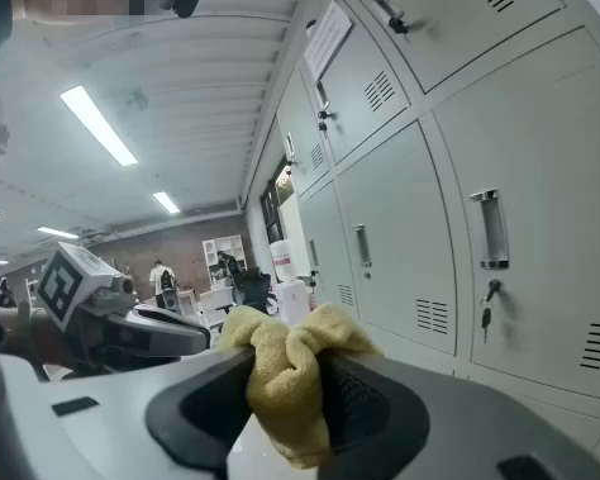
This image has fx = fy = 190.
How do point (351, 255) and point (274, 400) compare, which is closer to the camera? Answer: Point (274, 400) is closest.
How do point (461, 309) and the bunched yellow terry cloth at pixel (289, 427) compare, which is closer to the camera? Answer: The bunched yellow terry cloth at pixel (289, 427) is closest.
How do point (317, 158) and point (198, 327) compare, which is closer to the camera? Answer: Point (198, 327) is closest.
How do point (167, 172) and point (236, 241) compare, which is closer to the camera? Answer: Point (167, 172) is closest.
